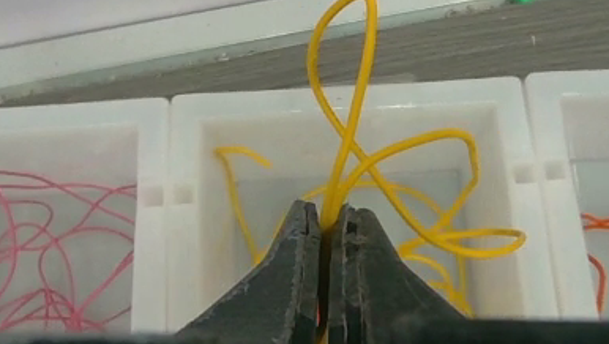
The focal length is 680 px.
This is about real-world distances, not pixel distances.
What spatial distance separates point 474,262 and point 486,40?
110 mm

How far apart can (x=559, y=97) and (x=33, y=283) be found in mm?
222

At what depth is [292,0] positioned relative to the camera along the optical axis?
34.7 centimetres

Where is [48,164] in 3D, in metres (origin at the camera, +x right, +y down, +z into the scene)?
(-0.095, -0.003, 0.259)

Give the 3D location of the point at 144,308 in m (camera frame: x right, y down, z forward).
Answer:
(-0.049, 0.041, 0.214)

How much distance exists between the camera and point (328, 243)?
122mm

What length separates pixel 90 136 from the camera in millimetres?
236

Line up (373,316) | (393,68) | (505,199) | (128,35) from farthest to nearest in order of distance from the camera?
(128,35) > (393,68) > (505,199) > (373,316)

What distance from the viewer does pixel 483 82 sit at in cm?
22.9

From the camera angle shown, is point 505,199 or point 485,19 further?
point 485,19

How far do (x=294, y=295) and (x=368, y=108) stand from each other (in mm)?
141

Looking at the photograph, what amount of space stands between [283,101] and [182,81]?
0.348 feet

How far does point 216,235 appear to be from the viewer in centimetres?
24.8

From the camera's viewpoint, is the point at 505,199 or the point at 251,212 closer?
the point at 505,199

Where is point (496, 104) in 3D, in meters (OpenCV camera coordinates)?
(0.065, -0.023, 0.226)

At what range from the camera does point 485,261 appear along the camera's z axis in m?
0.255

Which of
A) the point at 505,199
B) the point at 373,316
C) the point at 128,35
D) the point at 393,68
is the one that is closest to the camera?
the point at 373,316

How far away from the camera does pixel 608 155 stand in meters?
0.288

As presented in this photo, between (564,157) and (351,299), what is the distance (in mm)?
149

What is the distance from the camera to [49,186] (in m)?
0.281

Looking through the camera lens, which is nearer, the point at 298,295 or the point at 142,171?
the point at 298,295

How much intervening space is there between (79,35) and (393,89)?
192mm

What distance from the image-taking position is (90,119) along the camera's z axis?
0.764 ft
